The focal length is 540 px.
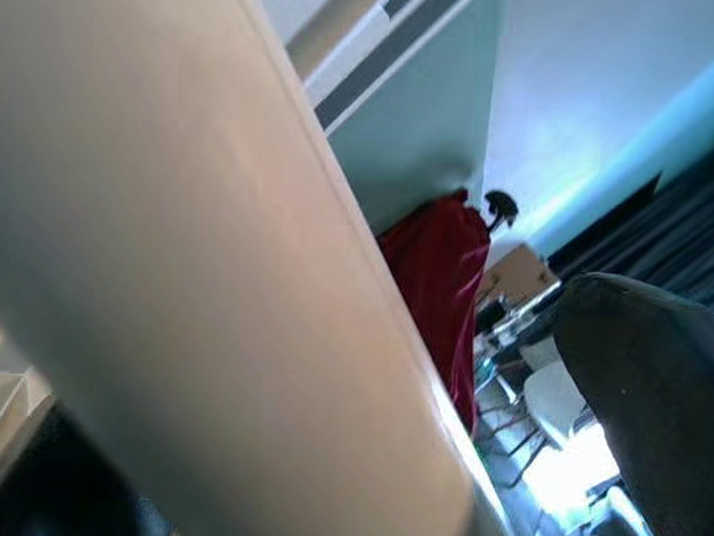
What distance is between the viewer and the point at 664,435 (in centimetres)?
6.9

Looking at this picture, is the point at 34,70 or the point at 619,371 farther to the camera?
the point at 619,371

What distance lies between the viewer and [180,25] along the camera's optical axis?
0.158 feet

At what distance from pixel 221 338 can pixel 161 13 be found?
30mm

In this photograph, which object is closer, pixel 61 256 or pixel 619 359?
pixel 61 256

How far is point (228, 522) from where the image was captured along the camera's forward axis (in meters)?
0.061

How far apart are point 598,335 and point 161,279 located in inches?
2.67

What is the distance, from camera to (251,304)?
0.171 feet

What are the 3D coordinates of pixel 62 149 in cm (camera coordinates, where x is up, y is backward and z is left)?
(1.0, -4.5, 2.5)

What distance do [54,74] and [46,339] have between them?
0.083ft

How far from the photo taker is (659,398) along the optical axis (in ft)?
0.229

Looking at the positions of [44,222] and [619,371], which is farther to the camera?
[619,371]

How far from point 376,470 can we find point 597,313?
46 mm

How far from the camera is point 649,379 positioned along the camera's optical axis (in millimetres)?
72

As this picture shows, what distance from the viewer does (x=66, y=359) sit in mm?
53

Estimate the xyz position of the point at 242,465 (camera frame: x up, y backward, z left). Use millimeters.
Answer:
(-21, -57, 12)

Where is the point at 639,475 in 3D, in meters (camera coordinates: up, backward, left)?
(-0.030, -0.076, -0.040)

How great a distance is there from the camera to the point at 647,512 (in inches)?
2.98

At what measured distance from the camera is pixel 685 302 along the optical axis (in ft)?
0.237
